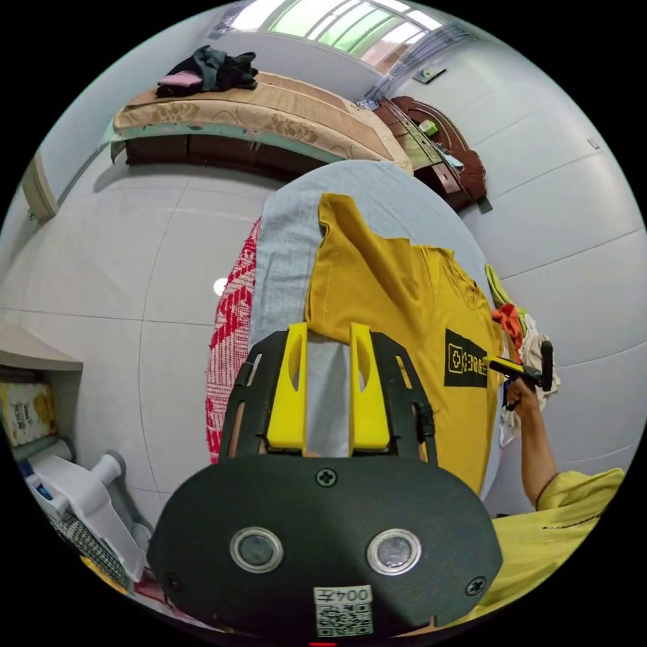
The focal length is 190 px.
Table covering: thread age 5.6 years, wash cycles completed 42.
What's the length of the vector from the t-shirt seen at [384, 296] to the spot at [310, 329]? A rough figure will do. 12 cm
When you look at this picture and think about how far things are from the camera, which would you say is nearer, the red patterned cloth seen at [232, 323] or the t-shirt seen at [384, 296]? the red patterned cloth
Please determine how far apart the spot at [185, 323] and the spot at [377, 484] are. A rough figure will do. 99 cm
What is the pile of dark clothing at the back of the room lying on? On the bed
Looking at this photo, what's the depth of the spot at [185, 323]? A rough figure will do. 75 cm
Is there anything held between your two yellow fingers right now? No, the gap between my yellow fingers looks empty.
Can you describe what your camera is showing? A fisheye view of a room shows a black and yellow gripper over a table with a yellow shirt spread on a gray-blue cloth, a person in yellow holding another tool at the right, and a bed near a window in the background.
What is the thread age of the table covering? The thread age of the table covering is 5.6 years.
